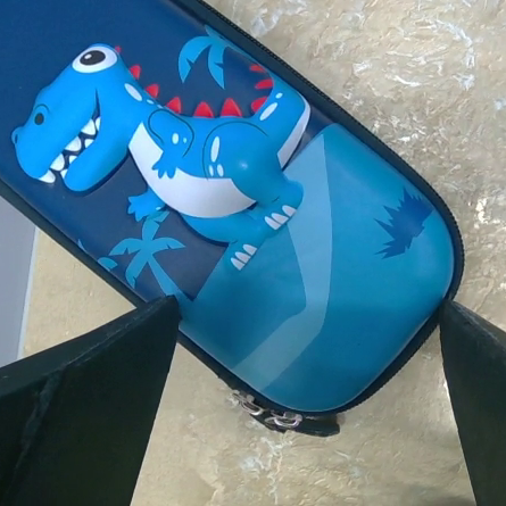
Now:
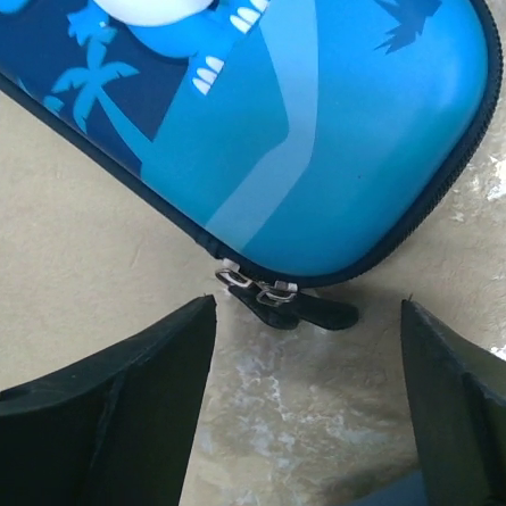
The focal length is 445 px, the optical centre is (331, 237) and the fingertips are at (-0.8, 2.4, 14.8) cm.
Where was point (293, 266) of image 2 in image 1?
[300, 404]
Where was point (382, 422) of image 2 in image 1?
out of view
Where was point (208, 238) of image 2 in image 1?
[230, 376]
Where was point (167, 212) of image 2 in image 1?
[195, 351]
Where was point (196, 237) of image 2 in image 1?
[218, 373]
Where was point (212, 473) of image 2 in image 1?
out of view
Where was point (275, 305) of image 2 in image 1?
[281, 427]
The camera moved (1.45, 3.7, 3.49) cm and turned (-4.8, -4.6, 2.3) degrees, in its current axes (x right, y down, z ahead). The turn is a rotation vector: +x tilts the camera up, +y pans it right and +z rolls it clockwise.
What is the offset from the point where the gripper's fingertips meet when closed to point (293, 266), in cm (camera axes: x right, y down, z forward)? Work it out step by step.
In image 1: (300, 404)
Lens distortion: small
Corrected for the turn = (300, 404) rotated by (4.8, 4.6, -2.3) degrees = (342, 363)
Shift in y = 363 - 266 = 97 px
Pixels from centre = 363 - 237 = 126 px
Depth = (focal length * move down - pixels from centre * move ahead) / shift = (445 * 3.7 - 126 * 3.49) / 97 = (1646.5 - 439.74) / 97 = 1206.76 / 97 = 12.4 cm
Right of the camera = (x - centre x) * depth / focal length = (293 - 331) * 12.4 / 445 = -1.1 cm
Down from the camera = (y - centre y) * depth / focal length = (266 - 237) * 12.4 / 445 = 0.8 cm
From the fingertips = (right, down, depth) - fingertips = (-1.1, 0.8, 12.4) - (-0.8, 2.4, 14.8) = (-0.3, -1.6, -2.4) cm
Between the fingers? no
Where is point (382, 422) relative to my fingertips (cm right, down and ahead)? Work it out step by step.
In image 1: out of view, so can't triangulate
Depth by eye ≈ 15.9 cm
Right of the camera = (x - centre x) * depth / focal length = (382 - 331) * 15.9 / 445 = 1.8 cm
Down from the camera = (y - centre y) * depth / focal length = (422 - 237) * 15.9 / 445 = 6.6 cm
From the fingertips = (right, down, depth) - fingertips = (1.8, 6.6, 15.9) - (-0.8, 2.4, 14.8) = (2.6, 4.2, 1.1) cm
Between the fingers? no
